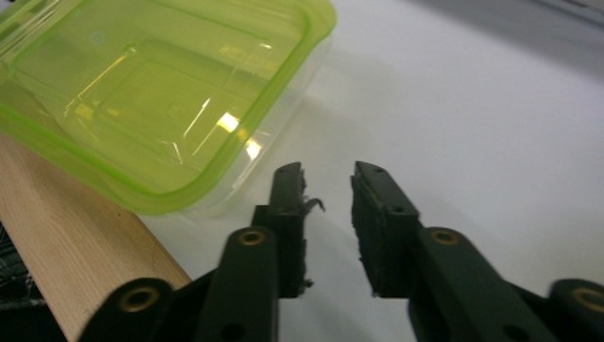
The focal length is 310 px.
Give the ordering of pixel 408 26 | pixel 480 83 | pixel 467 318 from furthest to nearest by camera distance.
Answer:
pixel 408 26 > pixel 480 83 > pixel 467 318

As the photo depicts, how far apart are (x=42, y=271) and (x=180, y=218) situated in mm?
84

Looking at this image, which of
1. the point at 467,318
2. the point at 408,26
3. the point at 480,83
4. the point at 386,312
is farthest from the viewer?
the point at 408,26

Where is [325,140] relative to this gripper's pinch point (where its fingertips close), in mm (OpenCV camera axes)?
(4, -22, 50)

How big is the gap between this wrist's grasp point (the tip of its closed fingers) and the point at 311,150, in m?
0.051

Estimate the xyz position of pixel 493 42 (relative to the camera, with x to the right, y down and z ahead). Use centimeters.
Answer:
(11.3, -7.6, 18.0)

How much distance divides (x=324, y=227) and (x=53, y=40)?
0.758 ft

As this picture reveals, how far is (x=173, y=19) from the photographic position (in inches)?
8.48

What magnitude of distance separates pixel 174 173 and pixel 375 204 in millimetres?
121

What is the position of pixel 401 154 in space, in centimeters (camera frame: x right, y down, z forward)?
(5.0, -0.8, 15.5)

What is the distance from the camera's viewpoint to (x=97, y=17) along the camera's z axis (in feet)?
0.732

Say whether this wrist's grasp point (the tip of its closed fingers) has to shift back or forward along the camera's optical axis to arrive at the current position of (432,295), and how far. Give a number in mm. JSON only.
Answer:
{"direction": "back", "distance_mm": 50}

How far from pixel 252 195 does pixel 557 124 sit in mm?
157

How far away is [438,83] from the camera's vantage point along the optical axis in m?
0.172

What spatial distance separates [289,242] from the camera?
0.076m

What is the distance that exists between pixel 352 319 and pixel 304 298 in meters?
0.021

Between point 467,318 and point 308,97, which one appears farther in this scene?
point 308,97

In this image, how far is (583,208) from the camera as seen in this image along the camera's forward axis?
0.136 m

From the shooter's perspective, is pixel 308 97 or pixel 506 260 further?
pixel 308 97

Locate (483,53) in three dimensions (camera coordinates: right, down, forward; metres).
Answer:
(0.105, -0.068, 0.178)

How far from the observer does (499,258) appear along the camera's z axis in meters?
0.131

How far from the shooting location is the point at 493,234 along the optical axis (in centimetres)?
13.5

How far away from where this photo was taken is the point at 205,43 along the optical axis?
0.664 ft

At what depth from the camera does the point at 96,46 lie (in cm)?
21.0

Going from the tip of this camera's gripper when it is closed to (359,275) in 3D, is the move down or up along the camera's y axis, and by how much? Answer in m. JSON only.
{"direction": "down", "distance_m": 0.039}

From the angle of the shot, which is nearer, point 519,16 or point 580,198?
point 580,198

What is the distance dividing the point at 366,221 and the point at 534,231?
0.097 metres
